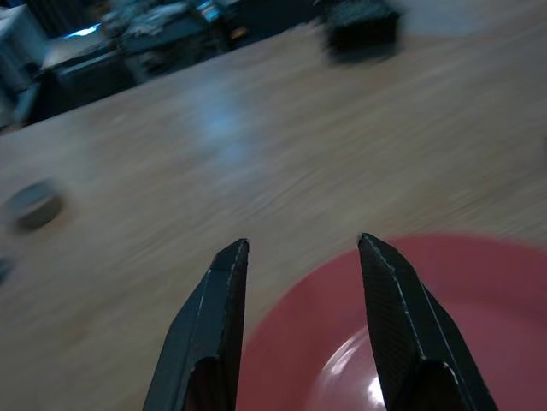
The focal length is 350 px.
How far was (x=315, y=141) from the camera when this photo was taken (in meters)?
0.33

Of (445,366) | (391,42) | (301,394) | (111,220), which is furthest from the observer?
(391,42)

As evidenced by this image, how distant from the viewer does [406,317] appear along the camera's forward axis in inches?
2.82

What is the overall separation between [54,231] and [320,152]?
0.821ft

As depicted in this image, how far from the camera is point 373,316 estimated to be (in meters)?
0.09

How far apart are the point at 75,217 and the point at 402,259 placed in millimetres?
323

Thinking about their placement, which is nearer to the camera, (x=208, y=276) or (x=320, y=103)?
(x=208, y=276)

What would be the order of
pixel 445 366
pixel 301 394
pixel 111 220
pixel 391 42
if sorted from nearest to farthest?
pixel 445 366, pixel 301 394, pixel 111 220, pixel 391 42

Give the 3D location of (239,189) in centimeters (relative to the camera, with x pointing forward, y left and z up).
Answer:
(29.7, 3.2, 1.3)

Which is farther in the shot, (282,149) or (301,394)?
(282,149)

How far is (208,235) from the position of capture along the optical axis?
0.851 feet

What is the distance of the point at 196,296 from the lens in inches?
3.04

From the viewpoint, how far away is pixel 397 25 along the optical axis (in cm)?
41.8

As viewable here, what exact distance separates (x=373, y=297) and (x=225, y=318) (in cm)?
4.1

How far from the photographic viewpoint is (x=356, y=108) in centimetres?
35.6

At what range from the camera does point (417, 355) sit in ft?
0.21

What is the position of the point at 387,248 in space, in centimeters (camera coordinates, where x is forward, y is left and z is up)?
(9.3, -2.9, -1.2)

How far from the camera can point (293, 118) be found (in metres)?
0.37

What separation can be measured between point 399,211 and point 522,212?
7.0 cm

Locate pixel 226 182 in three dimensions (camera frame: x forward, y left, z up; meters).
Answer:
(0.308, 0.045, 0.019)

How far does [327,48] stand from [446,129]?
26.0 cm

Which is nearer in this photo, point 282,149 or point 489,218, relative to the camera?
point 489,218

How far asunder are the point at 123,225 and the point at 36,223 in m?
0.09
